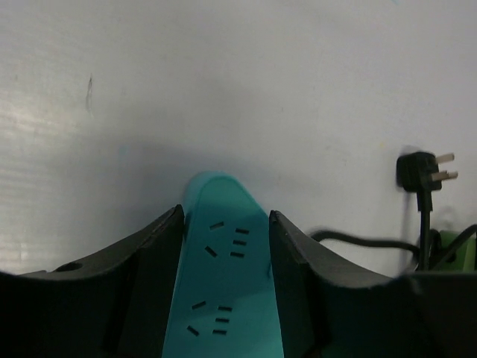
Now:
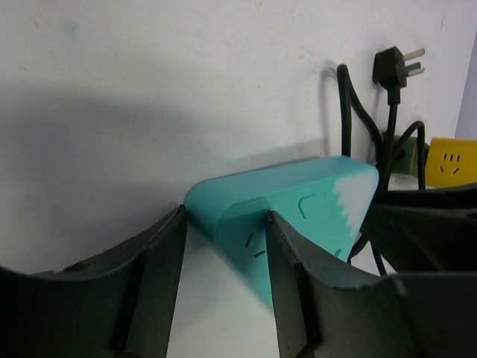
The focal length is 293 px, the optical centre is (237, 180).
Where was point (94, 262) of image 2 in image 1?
on the gripper
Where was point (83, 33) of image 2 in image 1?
[128, 155]
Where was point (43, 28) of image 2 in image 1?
[102, 155]
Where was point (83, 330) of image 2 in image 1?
on the gripper
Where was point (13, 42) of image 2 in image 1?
[82, 167]
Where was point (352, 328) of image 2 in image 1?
on the gripper
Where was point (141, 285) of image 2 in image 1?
on the gripper
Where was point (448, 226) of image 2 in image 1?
out of view
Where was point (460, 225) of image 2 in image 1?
out of view
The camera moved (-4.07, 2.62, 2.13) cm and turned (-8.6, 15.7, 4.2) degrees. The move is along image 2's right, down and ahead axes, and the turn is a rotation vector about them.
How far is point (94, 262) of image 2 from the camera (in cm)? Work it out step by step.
Match in image 1: it moves with the camera, so can't triangulate
Depth ≈ 8.0 cm
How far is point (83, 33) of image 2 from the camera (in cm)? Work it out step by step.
Match in image 1: (128, 155)
Lens distortion: small
Without the rotation = (128, 155) rotated by (8.6, -15.7, -4.2) degrees = (15, 115)
Parallax in y = 115 − 33 = 82 px
Pixels from centre = 115 − 180 = -65 px
Depth = (focal length × move down − pixels from centre × move ahead) ÷ parallax = (293 × 2.62 − (-65) × 2.13) ÷ 82 = (767.66 − (-138.45)) ÷ 82 = 906.11 ÷ 82 = 11.1 cm
